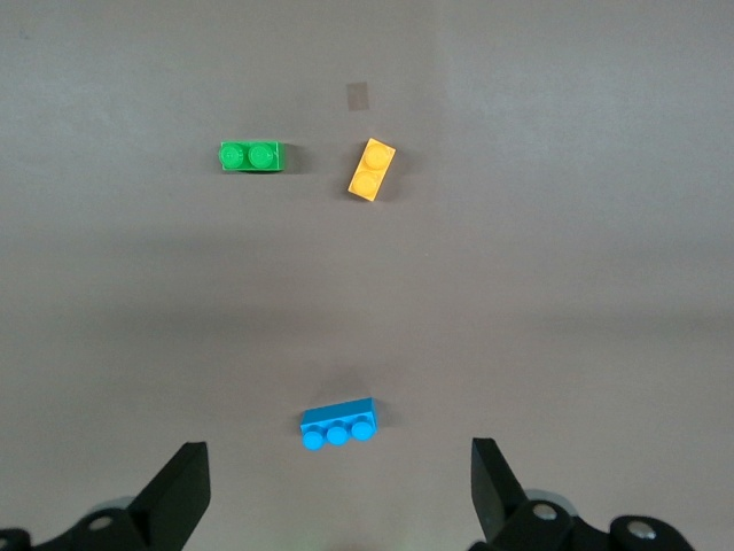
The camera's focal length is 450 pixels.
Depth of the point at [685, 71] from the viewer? 498mm
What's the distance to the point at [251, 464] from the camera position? 625mm
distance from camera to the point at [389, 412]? 604mm
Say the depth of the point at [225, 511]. 645mm
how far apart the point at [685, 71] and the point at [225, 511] 820mm
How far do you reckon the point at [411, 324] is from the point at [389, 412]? 130mm
